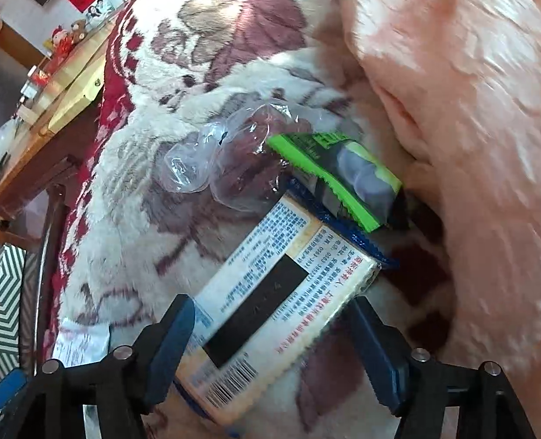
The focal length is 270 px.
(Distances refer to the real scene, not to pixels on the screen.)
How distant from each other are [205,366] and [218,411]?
0.076 feet

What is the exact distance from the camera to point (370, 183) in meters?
0.102

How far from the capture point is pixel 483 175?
0.220ft

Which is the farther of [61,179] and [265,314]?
[61,179]

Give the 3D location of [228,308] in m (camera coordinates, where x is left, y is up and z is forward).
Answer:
(0.019, -0.040, 0.116)

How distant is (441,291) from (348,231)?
0.058m

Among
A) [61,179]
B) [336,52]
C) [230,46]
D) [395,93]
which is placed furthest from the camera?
[61,179]

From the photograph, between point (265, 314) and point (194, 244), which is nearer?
point (265, 314)

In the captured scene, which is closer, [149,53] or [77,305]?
[77,305]

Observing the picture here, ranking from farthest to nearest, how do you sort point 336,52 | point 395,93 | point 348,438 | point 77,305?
point 336,52
point 77,305
point 395,93
point 348,438

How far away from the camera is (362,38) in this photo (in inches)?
5.69

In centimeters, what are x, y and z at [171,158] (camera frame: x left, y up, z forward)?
(7.4, 4.7, 19.1)

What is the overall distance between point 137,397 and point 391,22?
0.236 meters

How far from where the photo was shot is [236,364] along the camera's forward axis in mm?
105

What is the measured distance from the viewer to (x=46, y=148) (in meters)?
0.486

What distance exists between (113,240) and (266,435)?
172mm

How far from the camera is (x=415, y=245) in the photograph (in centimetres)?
12.2

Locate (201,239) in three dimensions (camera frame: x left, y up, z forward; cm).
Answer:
(4.1, -1.2, 15.4)

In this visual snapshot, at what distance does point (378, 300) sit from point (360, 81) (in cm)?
16.1

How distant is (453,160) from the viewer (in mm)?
80

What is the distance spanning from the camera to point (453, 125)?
80 mm

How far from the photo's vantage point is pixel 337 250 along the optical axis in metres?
0.112

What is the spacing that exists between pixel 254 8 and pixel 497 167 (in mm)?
250
